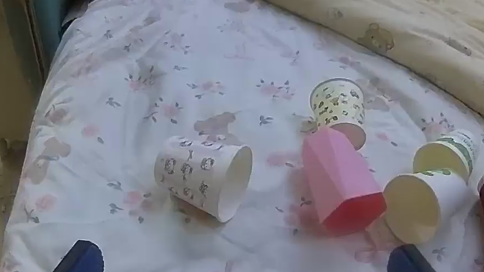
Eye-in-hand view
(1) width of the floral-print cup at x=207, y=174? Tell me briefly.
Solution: Width-wise, the floral-print cup at x=207, y=174 comes in at 59 mm.
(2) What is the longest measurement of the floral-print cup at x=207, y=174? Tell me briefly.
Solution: Measured end to end, the floral-print cup at x=207, y=174 is approximately 91 mm.
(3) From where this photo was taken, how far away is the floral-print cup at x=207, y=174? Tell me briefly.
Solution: The floral-print cup at x=207, y=174 appears at a camera distance of 276 mm.
